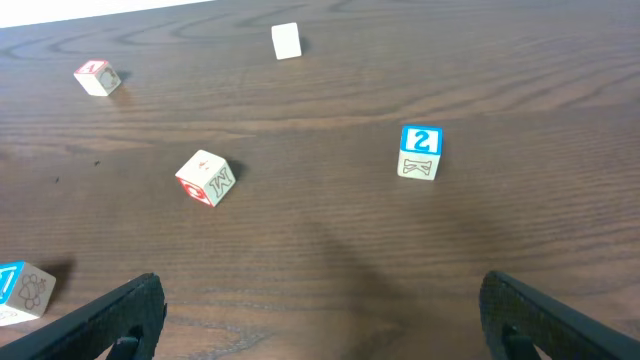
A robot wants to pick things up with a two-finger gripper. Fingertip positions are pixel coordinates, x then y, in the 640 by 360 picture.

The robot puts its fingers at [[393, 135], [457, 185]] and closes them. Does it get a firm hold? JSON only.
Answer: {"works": true}

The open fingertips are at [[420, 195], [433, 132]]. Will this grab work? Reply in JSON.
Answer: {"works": true}

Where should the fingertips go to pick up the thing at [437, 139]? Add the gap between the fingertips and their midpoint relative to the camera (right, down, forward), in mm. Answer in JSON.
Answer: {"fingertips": [[386, 156], [450, 164]], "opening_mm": 51, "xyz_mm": [82, -15, 264]}

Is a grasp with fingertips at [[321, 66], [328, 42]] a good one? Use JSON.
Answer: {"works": false, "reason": "misses"}

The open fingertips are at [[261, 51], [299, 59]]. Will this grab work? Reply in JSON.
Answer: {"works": false, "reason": "slips"}

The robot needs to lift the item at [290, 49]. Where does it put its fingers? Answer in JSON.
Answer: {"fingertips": [[263, 56], [313, 42]]}

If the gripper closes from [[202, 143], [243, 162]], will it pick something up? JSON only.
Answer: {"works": false, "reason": "misses"}

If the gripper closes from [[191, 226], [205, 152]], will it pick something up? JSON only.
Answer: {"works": true}

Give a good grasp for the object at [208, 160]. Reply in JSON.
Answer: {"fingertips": [[178, 201], [244, 176]]}

